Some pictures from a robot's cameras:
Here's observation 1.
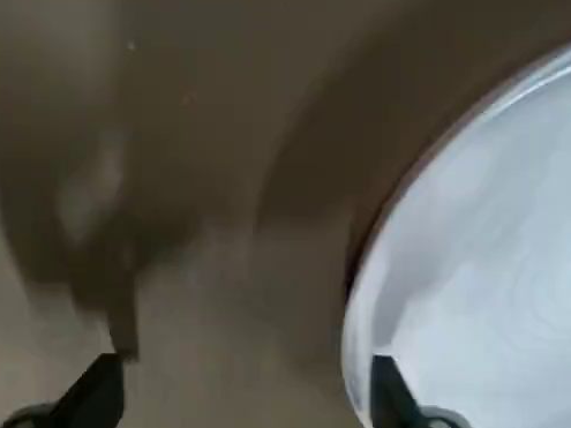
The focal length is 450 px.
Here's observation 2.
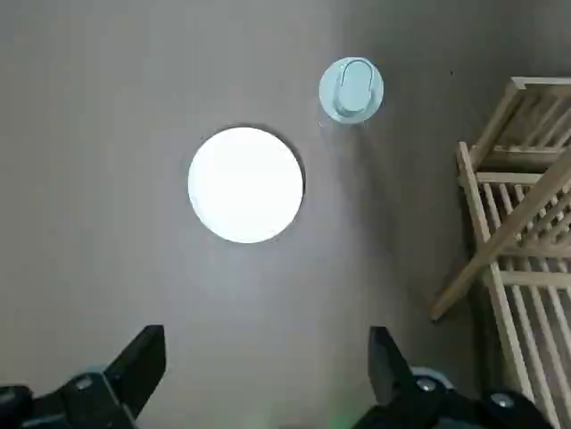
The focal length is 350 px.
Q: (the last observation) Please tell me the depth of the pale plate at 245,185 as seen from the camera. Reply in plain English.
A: The distance from the camera to the pale plate at 245,185 is 22.3in.
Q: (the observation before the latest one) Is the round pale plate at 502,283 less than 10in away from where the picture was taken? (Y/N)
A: Y
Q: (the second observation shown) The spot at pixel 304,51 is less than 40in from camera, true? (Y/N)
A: Y
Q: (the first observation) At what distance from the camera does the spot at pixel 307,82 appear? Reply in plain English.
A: The spot at pixel 307,82 has a depth from the camera of 4.5in.
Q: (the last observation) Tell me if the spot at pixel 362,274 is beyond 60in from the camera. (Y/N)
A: N
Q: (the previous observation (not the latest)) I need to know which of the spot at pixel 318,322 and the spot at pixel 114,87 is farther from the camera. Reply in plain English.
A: Seen from the camera, of the spot at pixel 318,322 and the spot at pixel 114,87 the further one is the spot at pixel 318,322.
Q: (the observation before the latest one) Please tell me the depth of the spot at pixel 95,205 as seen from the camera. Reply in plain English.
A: In camera coordinates, the spot at pixel 95,205 has a depth of 5.0in.
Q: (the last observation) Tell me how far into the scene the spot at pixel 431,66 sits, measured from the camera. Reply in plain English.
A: The distance between the lens and the spot at pixel 431,66 is 20.5in.
